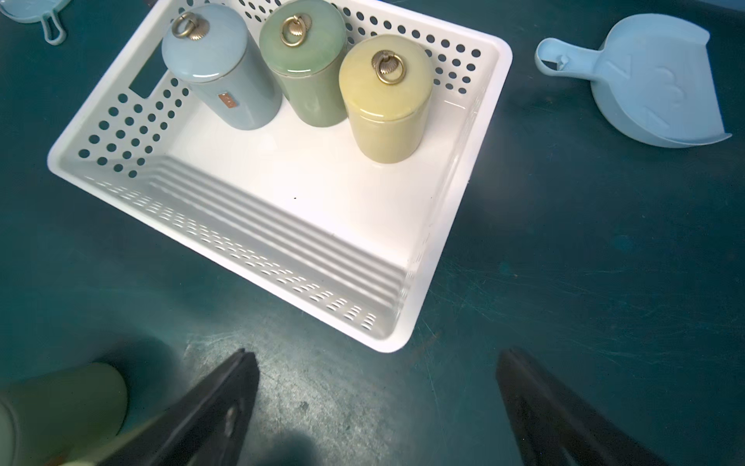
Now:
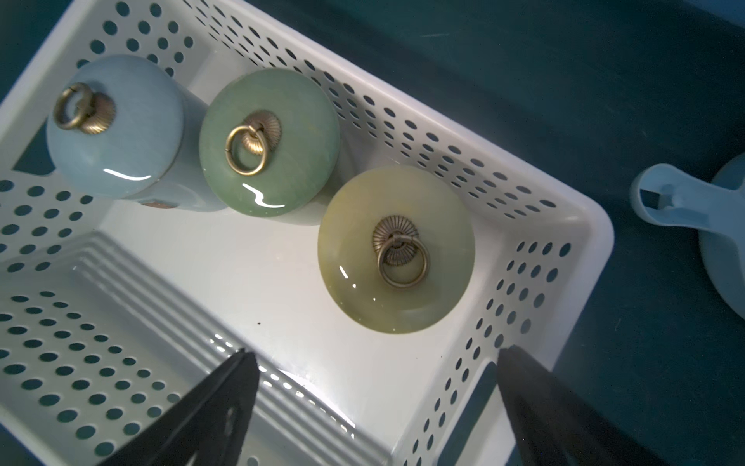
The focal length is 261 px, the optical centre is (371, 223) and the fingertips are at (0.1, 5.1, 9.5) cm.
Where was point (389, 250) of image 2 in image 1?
[381, 63]
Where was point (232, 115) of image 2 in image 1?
[280, 20]
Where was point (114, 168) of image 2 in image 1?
[205, 61]
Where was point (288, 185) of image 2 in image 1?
[318, 50]
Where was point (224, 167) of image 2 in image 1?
[276, 48]
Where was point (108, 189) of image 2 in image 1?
[201, 73]
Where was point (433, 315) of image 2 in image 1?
[412, 100]
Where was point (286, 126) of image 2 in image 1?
[314, 18]
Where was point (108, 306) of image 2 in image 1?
[178, 204]
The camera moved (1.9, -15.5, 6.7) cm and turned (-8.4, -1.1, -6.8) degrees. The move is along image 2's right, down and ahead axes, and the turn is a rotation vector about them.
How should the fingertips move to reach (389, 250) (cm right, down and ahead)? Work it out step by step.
Match in image 1: (381, 63)
Lens distortion: small, but non-square pixels can throw off triangulation
Depth: about 12.1 cm
Right of the camera = (x - centre x) * depth / focal length = (389 - 371) * 12.1 / 261 = 0.8 cm
Down from the camera = (y - centre y) * depth / focal length = (250 - 223) * 12.1 / 261 = 1.3 cm
From the fingertips = (right, down, depth) - fingertips = (0.8, 1.3, 12.1) - (0.1, 5.1, 9.5) = (0.7, -3.8, 2.6) cm
Between the fingers? no
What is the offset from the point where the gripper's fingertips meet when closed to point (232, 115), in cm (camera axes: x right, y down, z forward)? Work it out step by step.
Match in image 1: (280, 20)
Lens distortion: small, but non-square pixels can throw off triangulation
Depth: about 14.1 cm
Right of the camera: about -7.6 cm
Down from the camera: about -5.4 cm
From the fingertips = (right, down, depth) - fingertips = (-7.6, -5.4, 14.1) - (0.1, 5.1, 9.5) = (-7.7, -10.5, 4.6) cm
Between the fingers? no
